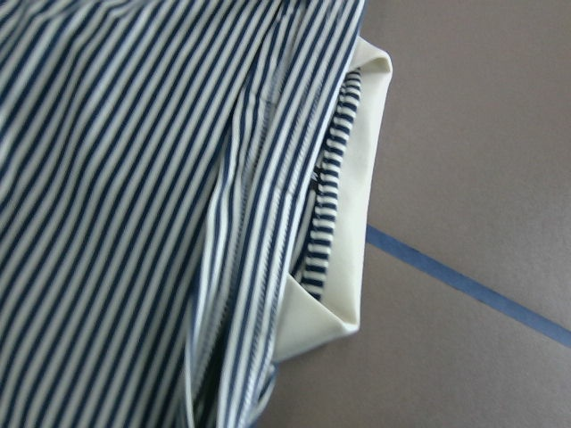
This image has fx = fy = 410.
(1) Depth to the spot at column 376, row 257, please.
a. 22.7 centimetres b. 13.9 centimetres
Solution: a. 22.7 centimetres
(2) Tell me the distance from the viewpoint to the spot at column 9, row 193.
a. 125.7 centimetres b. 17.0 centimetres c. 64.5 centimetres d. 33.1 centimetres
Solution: b. 17.0 centimetres
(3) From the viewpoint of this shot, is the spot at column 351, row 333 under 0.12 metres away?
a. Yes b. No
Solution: b. No
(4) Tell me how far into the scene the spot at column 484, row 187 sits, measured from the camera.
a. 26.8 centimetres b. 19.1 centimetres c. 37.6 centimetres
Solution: a. 26.8 centimetres
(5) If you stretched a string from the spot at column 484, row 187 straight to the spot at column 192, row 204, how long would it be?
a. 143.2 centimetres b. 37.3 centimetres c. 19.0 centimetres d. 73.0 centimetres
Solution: c. 19.0 centimetres
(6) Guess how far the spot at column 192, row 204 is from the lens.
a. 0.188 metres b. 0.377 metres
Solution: a. 0.188 metres
